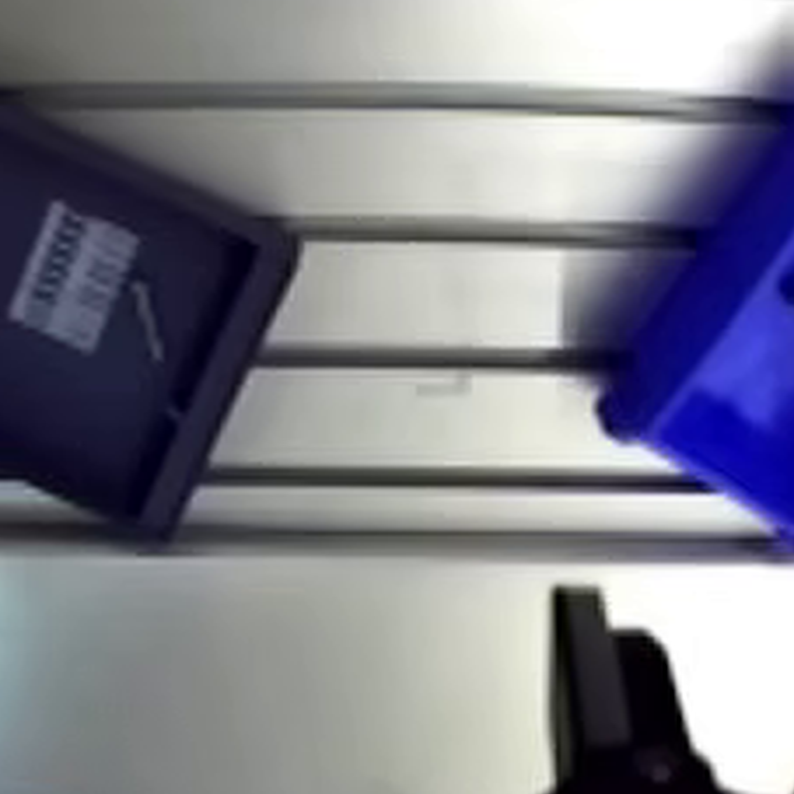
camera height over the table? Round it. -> 48 cm
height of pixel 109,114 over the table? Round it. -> 0 cm
